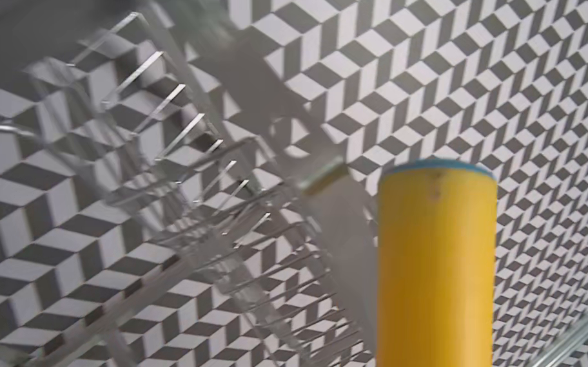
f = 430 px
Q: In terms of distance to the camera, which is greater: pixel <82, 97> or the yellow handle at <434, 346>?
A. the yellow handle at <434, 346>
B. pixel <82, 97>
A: B. pixel <82, 97>
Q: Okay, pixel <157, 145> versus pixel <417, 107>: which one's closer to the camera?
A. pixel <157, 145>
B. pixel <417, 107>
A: A. pixel <157, 145>
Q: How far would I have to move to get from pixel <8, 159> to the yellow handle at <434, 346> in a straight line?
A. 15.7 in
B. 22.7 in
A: A. 15.7 in
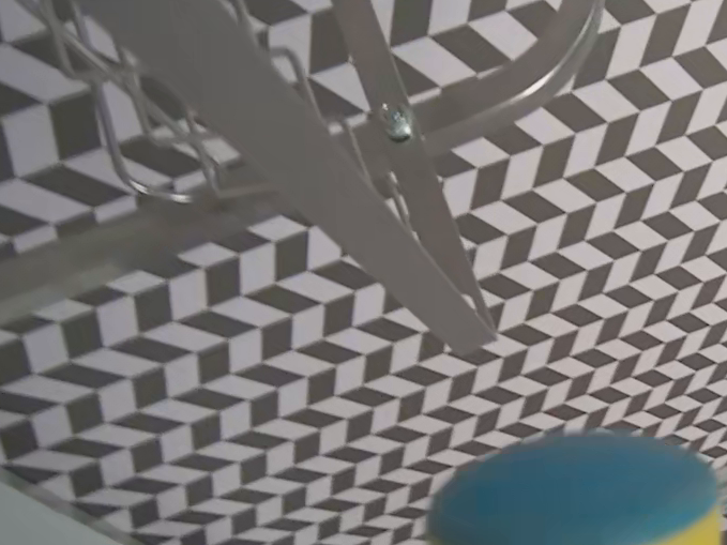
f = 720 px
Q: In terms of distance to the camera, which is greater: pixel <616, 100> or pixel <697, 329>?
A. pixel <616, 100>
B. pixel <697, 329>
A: B. pixel <697, 329>
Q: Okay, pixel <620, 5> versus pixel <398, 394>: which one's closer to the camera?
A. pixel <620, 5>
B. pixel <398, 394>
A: A. pixel <620, 5>
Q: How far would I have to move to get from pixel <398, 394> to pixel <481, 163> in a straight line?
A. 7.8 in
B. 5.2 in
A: A. 7.8 in
